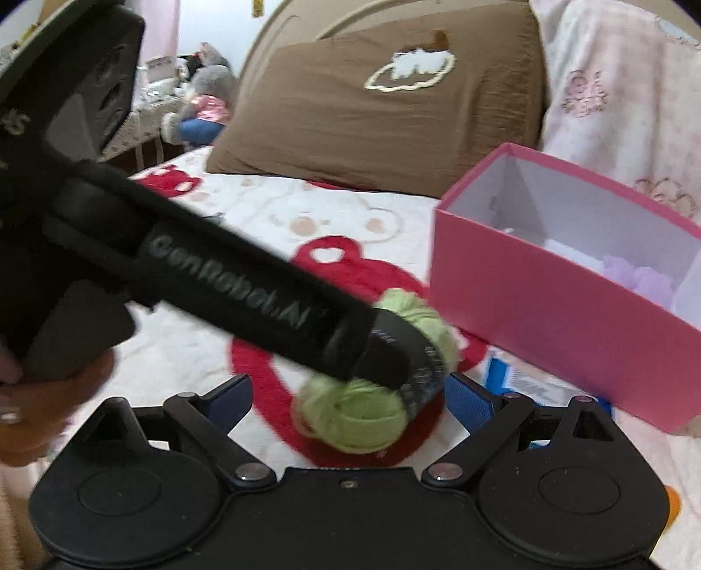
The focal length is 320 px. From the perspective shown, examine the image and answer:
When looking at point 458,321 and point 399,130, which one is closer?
point 458,321

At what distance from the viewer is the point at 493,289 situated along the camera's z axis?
0.226 m

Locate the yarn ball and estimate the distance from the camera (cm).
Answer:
(364,417), 17.5 cm

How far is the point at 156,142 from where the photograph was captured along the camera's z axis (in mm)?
986

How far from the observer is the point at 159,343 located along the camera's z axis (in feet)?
0.931

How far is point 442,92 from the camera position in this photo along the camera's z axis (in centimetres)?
36.4

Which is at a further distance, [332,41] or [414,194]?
[332,41]

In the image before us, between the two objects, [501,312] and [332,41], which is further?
[332,41]

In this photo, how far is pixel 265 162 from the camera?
541 millimetres

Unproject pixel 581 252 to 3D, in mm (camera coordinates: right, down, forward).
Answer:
(290, -64, 329)

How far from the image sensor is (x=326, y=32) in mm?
555

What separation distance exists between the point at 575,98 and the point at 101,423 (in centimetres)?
49.9

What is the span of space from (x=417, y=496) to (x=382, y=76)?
1.771ft

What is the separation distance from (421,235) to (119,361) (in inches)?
14.23

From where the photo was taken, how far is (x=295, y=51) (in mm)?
575

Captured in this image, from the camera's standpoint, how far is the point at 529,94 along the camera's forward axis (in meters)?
0.321

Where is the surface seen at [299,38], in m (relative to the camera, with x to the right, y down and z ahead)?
(-0.122, -0.663, 0.614)

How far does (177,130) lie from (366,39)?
0.782m
